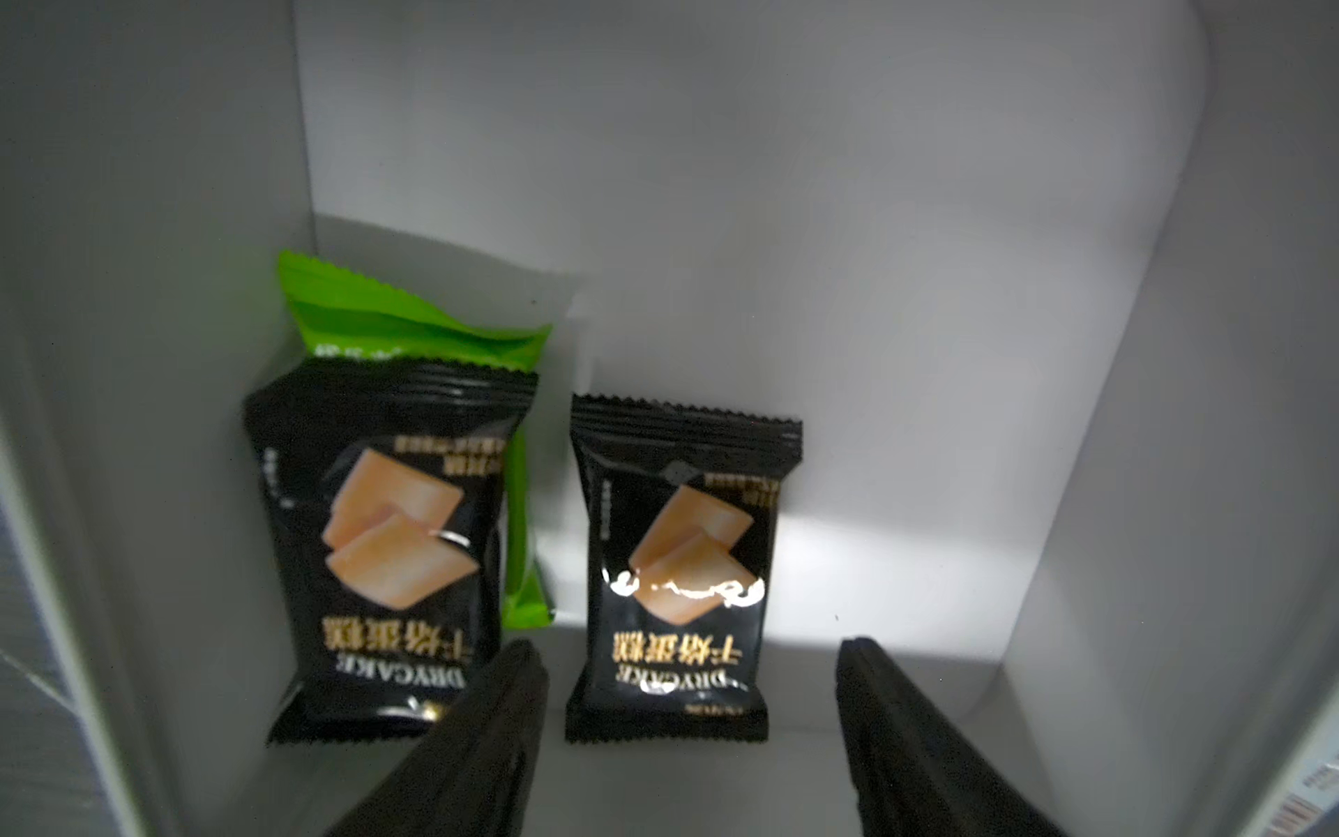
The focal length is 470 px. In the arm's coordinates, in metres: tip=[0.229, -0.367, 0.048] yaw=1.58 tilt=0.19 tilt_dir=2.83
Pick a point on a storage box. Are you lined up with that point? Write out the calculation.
Storage box: at (905, 362)
Where the gripper would land: (670, 612)
Error right in the image ≈ 0.057 m
Error up in the image ≈ 0.054 m
Image right, in the arm's axes = (cos(yaw), sin(yaw)) = (cos(1.58), sin(1.58)) = (-0.009, 1.000)
Image up, in the arm's axes = (-sin(yaw), cos(yaw)) = (-1.000, -0.009)
Move = error right · image right + error up · image up = 0.057 · (-0.009, 1.000) + 0.054 · (-1.000, -0.009) = (-0.055, 0.057) m
New position = tip + move = (0.229, -0.367) + (-0.055, 0.057) = (0.174, -0.310) m
Distance to move = √((-0.055)² + 0.057²) = 0.079 m
Lined up (within 0.02 m)? 0.079 ≥ 0.02, so no
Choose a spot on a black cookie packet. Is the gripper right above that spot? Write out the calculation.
Black cookie packet: at (678, 572)
Where the gripper would land: (670, 612)
Error right in the image ≈ 0.002 m
Error up in the image ≈ 0.010 m
Image right, in the arm's axes = (cos(yaw), sin(yaw)) = (cos(1.58), sin(1.58)) = (-0.009, 1.000)
Image up, in the arm's axes = (-sin(yaw), cos(yaw)) = (-1.000, -0.009)
Move = error right · image right + error up · image up = 0.002 · (-0.009, 1.000) + 0.010 · (-1.000, -0.009) = (-0.010, 0.002) m
New position = tip + move = (0.229, -0.367) + (-0.010, 0.002) = (0.219, -0.365) m
Distance to move = √((-0.010)² + 0.002²) = 0.010 m
Lined up (within 0.02 m)? 0.010 < 0.02, so yes
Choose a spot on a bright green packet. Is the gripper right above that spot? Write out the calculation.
Bright green packet: at (406, 319)
Where the gripper would land: (670, 612)
Error right in the image ≈ -0.053 m
Error up in the image ≈ 0.065 m
Image right, in the arm's axes = (cos(yaw), sin(yaw)) = (cos(1.58), sin(1.58)) = (-0.009, 1.000)
Image up, in the arm's axes = (-sin(yaw), cos(yaw)) = (-1.000, -0.009)
Move = error right · image right + error up · image up = -0.053 · (-0.009, 1.000) + 0.065 · (-1.000, -0.009) = (-0.065, -0.054) m
New position = tip + move = (0.229, -0.367) + (-0.065, -0.054) = (0.164, -0.421) m
Distance to move = √((-0.065)² + (-0.054)²) = 0.085 m
Lined up (within 0.02 m)? 0.085 ≥ 0.02, so no
